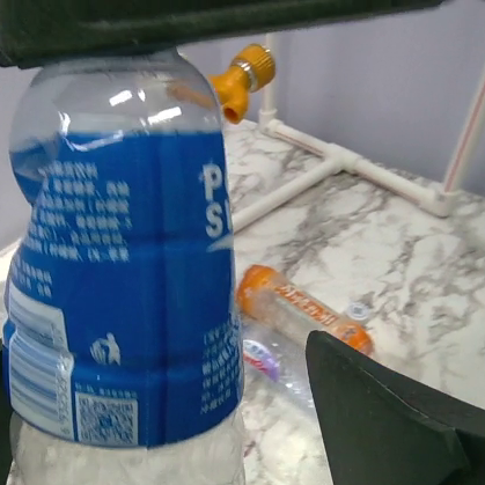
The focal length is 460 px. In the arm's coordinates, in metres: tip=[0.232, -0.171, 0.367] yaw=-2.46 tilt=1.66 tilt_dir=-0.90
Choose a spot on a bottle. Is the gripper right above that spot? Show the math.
Bottle: at (269, 298)
Going straight down, the gripper lands: below the picture
Error right in the picture: about 0.084 m
Error up in the picture: about 0.286 m
Picture right, in the arm's axes = (cos(yaw), sin(yaw)) = (cos(-2.46), sin(-2.46)) = (-0.777, -0.630)
Picture up, in the arm's axes = (-sin(yaw), cos(yaw)) = (0.630, -0.777)
Move = error right * picture right + error up * picture up = 0.084 * (-0.777, -0.630) + 0.286 * (0.630, -0.777) = (0.115, -0.275) m
Target = tip + move = (0.232, -0.171) + (0.115, -0.275) = (0.347, -0.446) m
Length of the move = sqrt(0.115^2 + (-0.275)^2) = 0.298 m
Lined up (within 0.02 m)? 0.298 >= 0.02, so no
